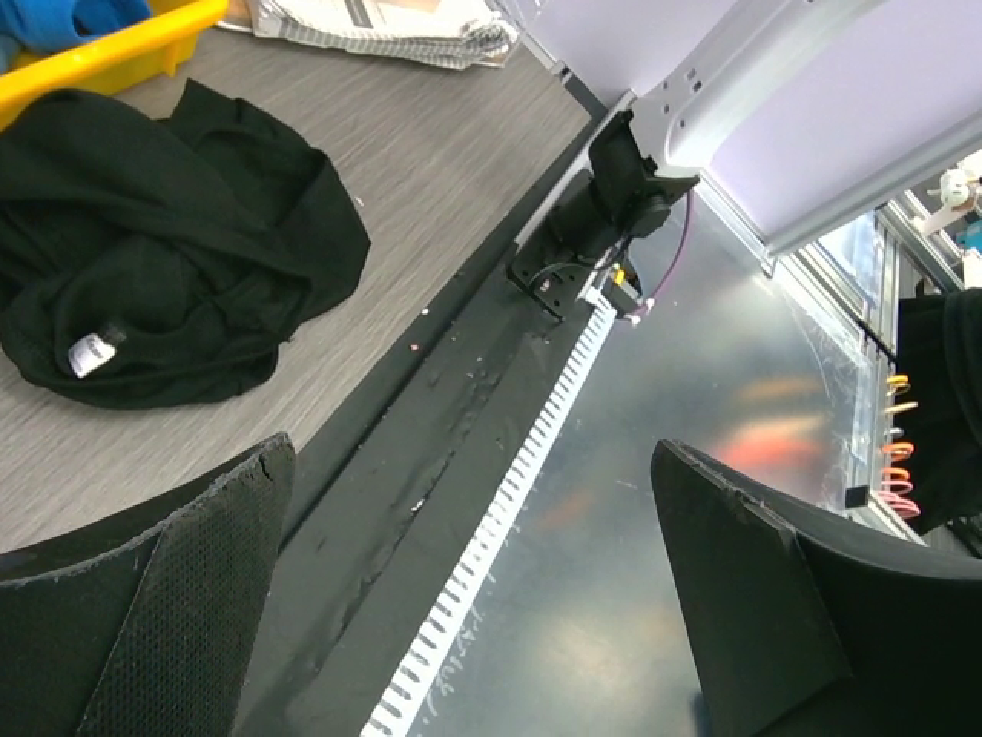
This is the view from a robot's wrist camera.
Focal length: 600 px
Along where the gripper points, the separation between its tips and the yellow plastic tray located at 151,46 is 32 cm.
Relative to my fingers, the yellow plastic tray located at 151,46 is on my left.
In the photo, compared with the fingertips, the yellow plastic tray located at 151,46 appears higher.
